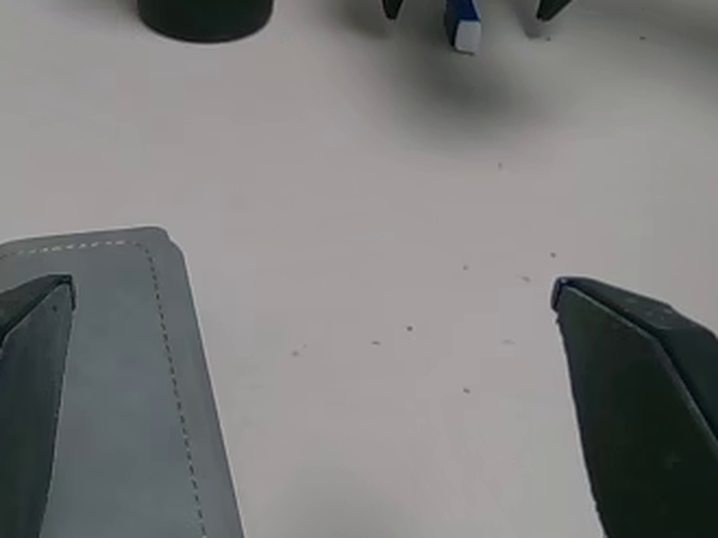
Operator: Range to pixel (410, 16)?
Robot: 38.9 cm, roughly.
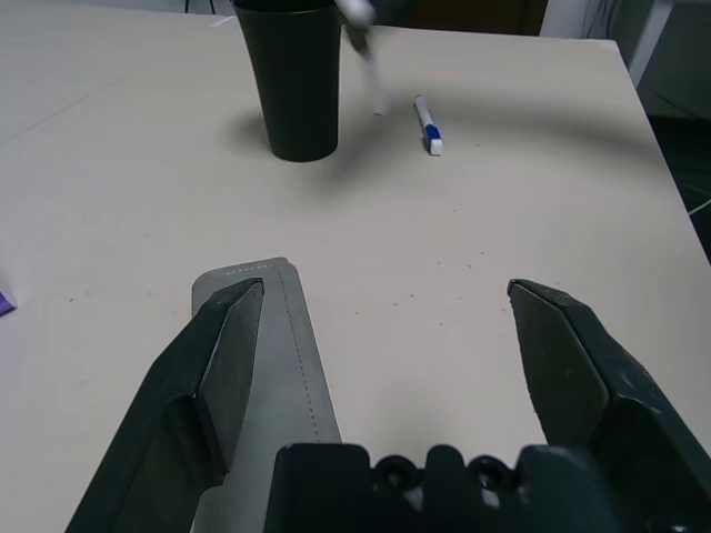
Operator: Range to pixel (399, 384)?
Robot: 21.3 cm, roughly.
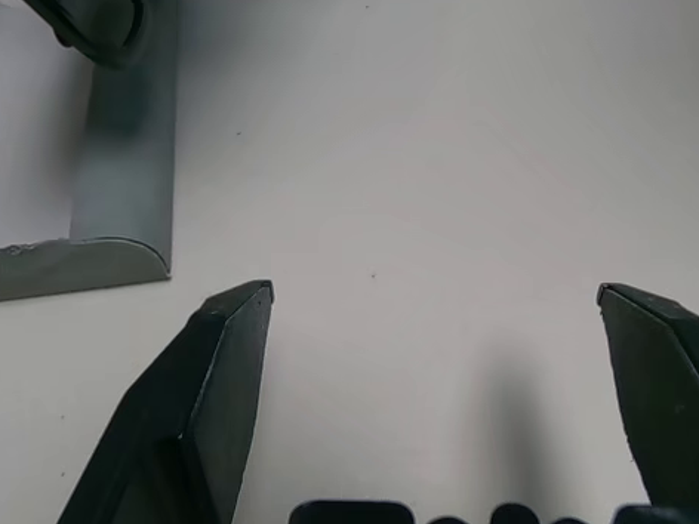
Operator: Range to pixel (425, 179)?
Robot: 20.3 cm, roughly.
